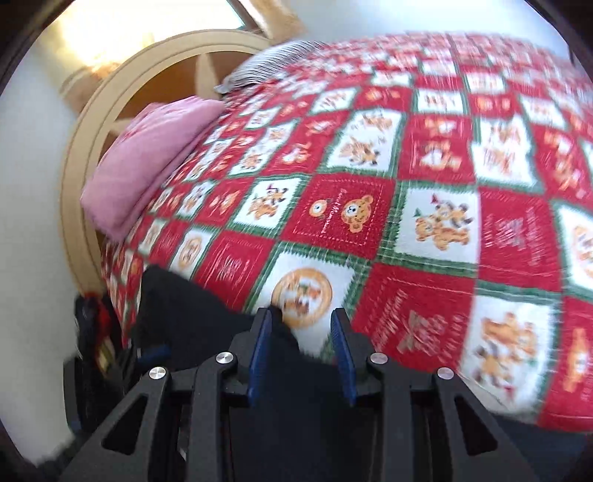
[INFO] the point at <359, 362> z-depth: 76 mm.
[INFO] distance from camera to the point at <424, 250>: 158 mm.
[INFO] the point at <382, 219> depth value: 189 mm.
